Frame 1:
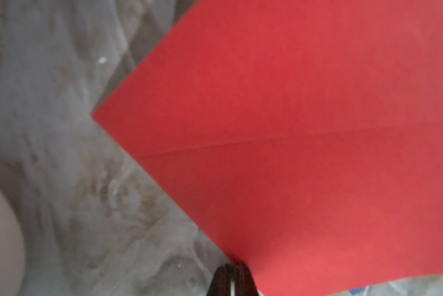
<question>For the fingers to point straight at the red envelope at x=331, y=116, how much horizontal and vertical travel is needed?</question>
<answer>right 3.1 cm; up 6.5 cm</answer>
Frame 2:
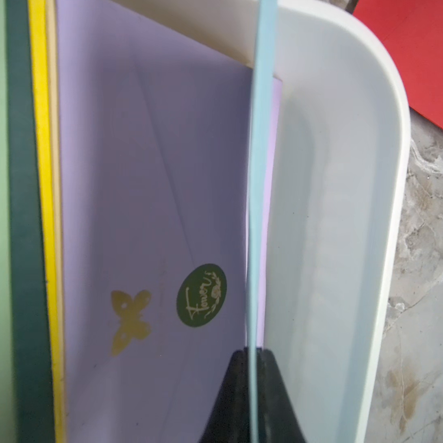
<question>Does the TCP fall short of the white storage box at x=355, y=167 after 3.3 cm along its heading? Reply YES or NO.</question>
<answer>YES</answer>
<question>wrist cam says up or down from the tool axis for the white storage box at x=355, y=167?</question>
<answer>up</answer>
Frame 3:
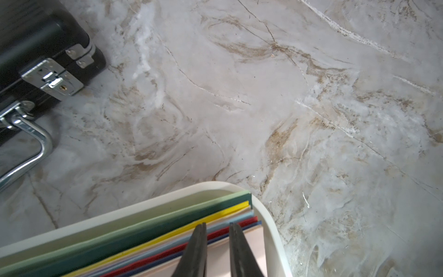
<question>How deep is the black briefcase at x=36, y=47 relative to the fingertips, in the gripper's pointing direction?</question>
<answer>8.3 cm</answer>
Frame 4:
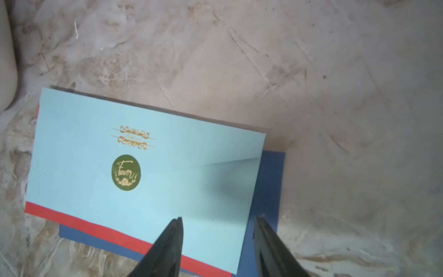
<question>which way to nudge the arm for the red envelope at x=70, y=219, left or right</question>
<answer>left</answer>
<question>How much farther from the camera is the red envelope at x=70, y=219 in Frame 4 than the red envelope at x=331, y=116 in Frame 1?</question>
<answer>8.3 cm</answer>
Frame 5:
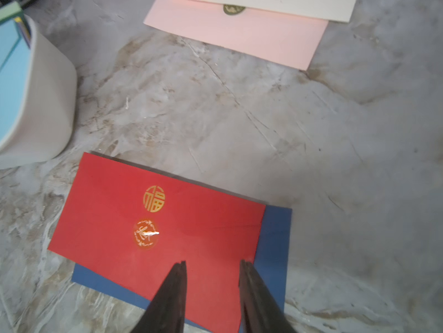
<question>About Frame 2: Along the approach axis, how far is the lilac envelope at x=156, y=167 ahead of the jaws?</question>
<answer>3.8 cm</answer>
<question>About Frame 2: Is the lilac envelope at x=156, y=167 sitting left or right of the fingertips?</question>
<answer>left</answer>
